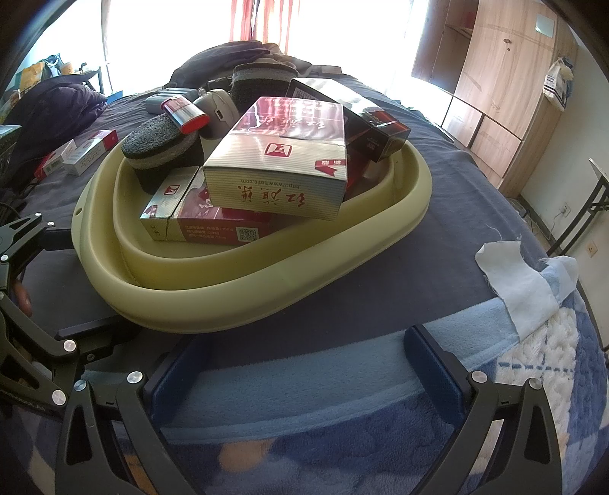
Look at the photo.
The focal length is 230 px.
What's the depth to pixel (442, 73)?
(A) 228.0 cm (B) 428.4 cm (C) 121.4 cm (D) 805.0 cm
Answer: (C) 121.4 cm
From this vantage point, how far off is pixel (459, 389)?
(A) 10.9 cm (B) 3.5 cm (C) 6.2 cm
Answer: (C) 6.2 cm
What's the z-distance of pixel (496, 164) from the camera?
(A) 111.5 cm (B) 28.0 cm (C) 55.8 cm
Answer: (A) 111.5 cm
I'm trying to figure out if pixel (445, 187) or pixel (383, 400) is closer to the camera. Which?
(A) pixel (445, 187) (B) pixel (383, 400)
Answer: (B) pixel (383, 400)
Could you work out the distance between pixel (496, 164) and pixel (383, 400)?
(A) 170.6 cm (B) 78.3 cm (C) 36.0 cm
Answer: (A) 170.6 cm
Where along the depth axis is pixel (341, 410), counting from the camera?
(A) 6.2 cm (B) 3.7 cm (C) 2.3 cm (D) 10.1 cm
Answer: (D) 10.1 cm
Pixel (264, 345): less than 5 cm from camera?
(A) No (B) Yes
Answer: (A) No
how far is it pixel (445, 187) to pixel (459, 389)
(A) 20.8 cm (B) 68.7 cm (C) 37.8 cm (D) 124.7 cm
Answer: (A) 20.8 cm
